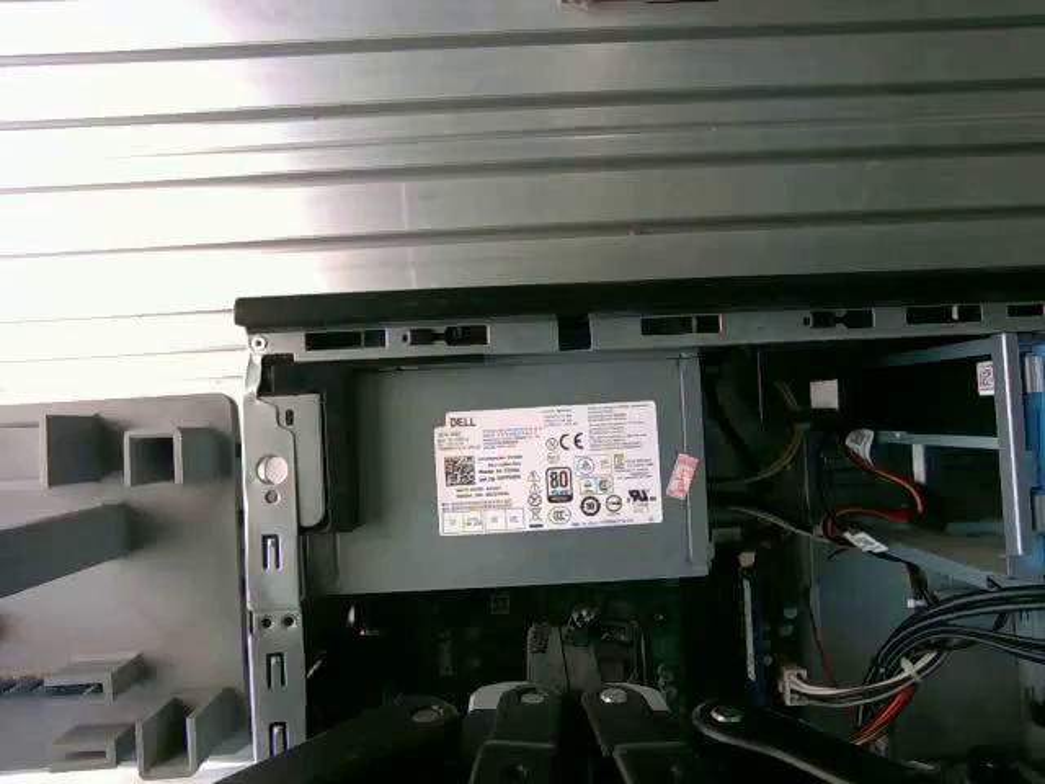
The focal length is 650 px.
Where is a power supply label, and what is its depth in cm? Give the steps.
Pixel: (552, 466)
Edge pixels: (436, 475), (659, 462)
Apparent size = √((659 − 436)² + (475 − 462)²) = 223 px
Real size ≈ 7.7 cm
Depth = focal length × real size / apparent size = 650 × 7.7 / 223 = 22.4 cm
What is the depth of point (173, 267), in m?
0.38
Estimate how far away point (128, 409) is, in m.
0.37
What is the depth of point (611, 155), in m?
0.38
